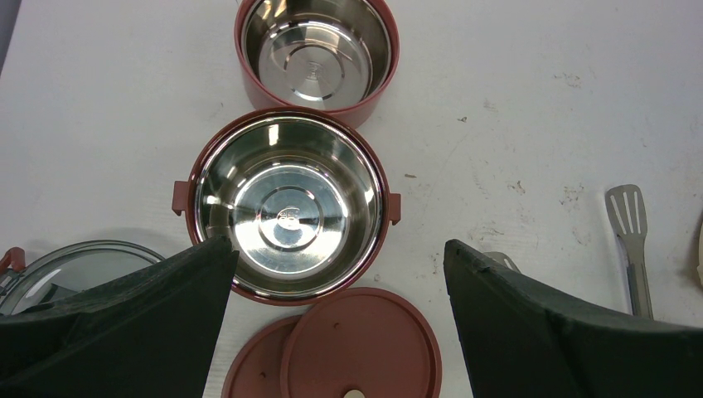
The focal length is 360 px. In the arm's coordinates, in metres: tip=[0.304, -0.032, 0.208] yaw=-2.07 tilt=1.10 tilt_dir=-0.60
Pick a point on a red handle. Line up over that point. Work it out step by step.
Red handle: pixel (18, 265)
Where the gripper would land: (308, 261)
Error right in the picture ≈ -0.220 m
Error up in the picture ≈ -0.008 m
Picture right, in the arm's axes = (cos(yaw), sin(yaw)) = (cos(-2.07), sin(-2.07)) = (-0.479, -0.878)
Picture up, in the arm's axes = (-sin(yaw), cos(yaw)) = (0.878, -0.479)
Move = error right * picture right + error up * picture up = -0.220 * (-0.479, -0.878) + (-0.008) * (0.878, -0.479) = (0.098, 0.197) m
Goal = tip + move = (0.304, -0.032) + (0.098, 0.197) = (0.402, 0.165) m
Distance to move = sqrt(0.098^2 + 0.197^2) = 0.220 m
Lined up already (within 0.02 m)? 0.220 >= 0.02, so no
